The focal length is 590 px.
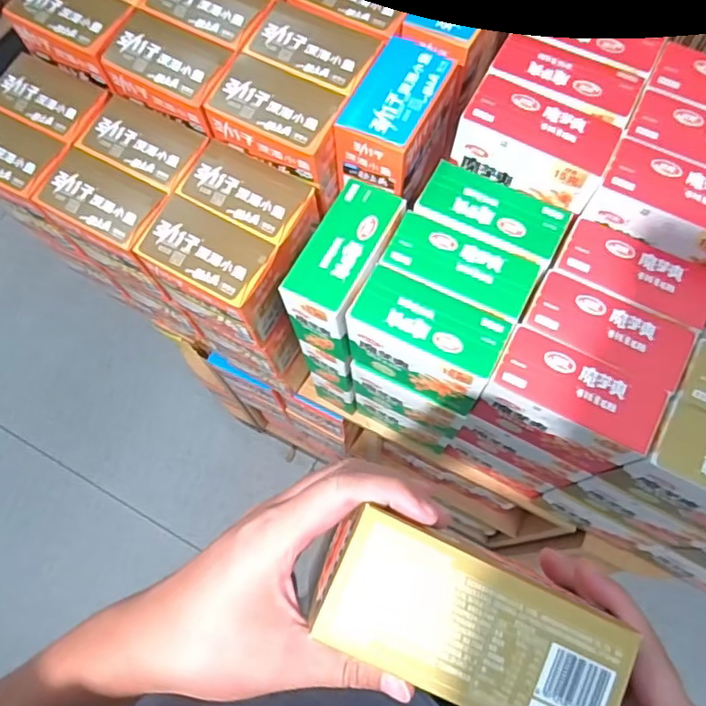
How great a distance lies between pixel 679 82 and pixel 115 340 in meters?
1.505

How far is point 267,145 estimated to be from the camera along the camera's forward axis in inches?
21.92

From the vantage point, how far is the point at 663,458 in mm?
475

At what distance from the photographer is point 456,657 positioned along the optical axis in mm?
251

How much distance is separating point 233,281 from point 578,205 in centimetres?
33.0

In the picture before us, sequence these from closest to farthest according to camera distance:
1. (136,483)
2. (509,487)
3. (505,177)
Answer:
(505,177) < (509,487) < (136,483)

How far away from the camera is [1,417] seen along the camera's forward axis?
164.0 centimetres

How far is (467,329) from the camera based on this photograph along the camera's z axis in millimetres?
511

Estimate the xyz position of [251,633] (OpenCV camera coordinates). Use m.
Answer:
(-0.045, 0.125, 0.265)

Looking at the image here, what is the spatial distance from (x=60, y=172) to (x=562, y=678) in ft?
1.960

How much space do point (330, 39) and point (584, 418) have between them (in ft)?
1.388

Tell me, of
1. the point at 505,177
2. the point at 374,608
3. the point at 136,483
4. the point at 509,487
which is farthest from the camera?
the point at 136,483

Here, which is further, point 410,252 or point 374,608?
point 410,252

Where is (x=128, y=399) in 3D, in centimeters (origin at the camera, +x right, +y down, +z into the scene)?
(-62.0, 12.7, 163.7)

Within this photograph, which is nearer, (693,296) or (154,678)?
(154,678)

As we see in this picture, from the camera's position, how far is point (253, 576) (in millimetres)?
263

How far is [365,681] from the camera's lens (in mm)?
267

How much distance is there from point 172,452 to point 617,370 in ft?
4.243

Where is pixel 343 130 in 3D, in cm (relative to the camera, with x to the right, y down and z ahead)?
(-0.9, -20.5, 54.7)

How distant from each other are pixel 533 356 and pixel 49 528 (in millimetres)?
1452

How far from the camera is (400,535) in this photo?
257 millimetres

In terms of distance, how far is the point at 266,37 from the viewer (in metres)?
0.574

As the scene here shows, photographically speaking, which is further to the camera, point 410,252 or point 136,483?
point 136,483
